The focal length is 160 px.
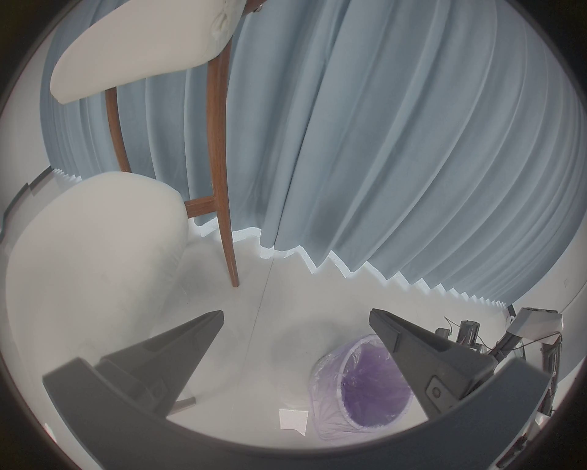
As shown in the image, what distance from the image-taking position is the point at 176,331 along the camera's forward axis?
5.8 centimetres

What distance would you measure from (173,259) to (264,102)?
437mm

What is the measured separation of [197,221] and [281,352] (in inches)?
24.42

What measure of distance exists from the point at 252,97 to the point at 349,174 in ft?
1.17

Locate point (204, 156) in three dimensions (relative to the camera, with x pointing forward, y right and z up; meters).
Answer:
(0.492, -0.321, 0.287)

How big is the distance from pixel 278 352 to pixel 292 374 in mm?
83

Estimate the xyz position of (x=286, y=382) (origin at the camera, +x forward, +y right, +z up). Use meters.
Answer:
(0.381, -0.020, -0.454)

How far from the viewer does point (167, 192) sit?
0.21 metres

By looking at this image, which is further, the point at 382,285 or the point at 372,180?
the point at 382,285

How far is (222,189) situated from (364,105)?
1.403 ft

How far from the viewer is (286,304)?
1.863ft

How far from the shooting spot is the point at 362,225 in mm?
600

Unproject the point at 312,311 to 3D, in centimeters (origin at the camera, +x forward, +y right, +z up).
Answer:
(57.1, 7.4, -29.2)

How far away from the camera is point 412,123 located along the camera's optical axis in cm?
33.6

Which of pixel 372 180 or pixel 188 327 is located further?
pixel 372 180

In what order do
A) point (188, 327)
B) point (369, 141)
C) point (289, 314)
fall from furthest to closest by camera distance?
1. point (289, 314)
2. point (369, 141)
3. point (188, 327)

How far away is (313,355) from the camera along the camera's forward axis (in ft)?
1.50

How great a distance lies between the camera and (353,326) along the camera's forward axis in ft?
1.83

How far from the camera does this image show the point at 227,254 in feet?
1.34

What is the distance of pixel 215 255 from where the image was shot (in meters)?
0.63

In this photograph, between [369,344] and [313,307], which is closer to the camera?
[369,344]

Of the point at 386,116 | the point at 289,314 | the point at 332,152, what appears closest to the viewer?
the point at 386,116

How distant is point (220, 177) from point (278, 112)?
0.29m
